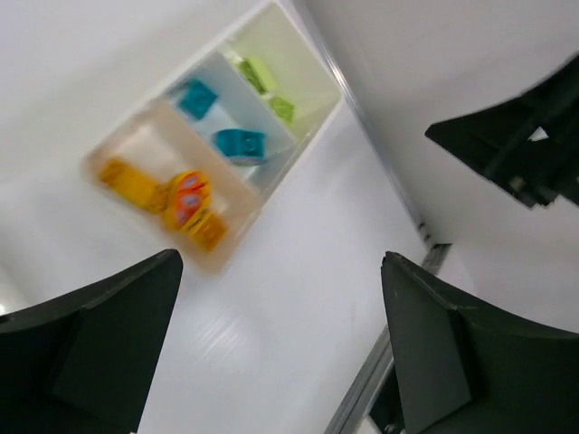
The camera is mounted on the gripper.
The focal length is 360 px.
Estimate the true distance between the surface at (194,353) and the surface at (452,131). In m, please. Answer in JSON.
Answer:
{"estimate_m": 0.330}
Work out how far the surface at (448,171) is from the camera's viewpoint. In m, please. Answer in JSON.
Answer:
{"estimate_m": 0.624}
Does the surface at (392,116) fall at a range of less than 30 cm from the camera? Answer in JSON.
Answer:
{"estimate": false}
